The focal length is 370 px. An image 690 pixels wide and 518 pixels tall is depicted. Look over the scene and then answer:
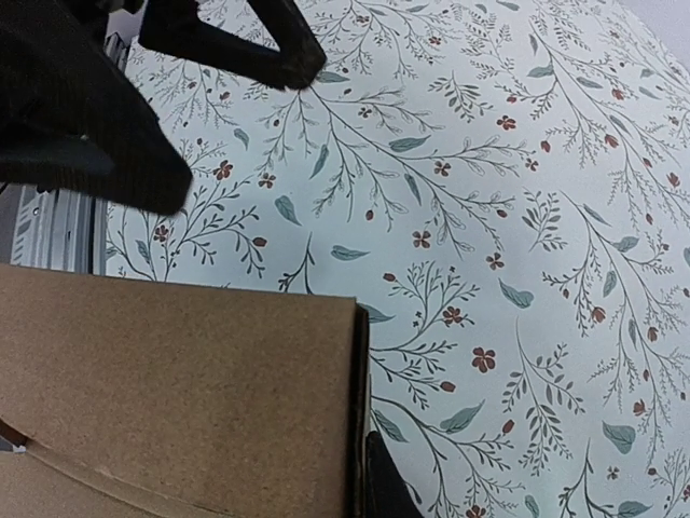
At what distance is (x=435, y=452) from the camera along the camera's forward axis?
0.670 feet

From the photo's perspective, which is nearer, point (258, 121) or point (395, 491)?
point (395, 491)

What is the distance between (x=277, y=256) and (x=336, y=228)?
4.8cm

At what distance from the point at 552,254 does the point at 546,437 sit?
0.420 ft

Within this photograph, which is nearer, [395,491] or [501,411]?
[395,491]

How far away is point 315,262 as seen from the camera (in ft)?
0.854

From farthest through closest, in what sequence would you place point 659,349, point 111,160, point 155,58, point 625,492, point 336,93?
1. point 155,58
2. point 336,93
3. point 659,349
4. point 625,492
5. point 111,160

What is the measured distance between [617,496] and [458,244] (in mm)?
222

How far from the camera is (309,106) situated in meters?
0.315

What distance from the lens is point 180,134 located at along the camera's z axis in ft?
1.078

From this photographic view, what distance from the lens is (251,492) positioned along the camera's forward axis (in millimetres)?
47

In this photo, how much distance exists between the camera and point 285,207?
279 millimetres

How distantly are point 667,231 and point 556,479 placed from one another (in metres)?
0.218

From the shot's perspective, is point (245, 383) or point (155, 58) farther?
point (155, 58)

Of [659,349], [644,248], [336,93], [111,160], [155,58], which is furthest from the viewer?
[155,58]

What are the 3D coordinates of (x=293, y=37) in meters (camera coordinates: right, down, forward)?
(-0.017, -0.068, 0.100)

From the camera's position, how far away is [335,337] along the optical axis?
70 mm

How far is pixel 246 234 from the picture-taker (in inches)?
10.87

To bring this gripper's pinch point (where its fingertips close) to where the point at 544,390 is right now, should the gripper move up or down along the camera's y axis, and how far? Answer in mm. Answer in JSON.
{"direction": "down", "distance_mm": 34}

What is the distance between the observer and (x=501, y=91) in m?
0.295

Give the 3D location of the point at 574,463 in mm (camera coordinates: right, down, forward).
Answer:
(150, 136, 185)

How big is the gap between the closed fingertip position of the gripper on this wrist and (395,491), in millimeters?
32

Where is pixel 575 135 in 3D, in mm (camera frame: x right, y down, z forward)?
(201, -107, 269)

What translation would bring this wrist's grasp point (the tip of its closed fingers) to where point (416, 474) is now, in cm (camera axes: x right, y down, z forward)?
(4.3, 8.3, 10.7)

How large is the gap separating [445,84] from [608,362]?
0.879ft

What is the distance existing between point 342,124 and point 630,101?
0.299m

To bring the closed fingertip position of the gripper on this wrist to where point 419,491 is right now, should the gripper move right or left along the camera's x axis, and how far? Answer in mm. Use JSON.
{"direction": "right", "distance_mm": 45}
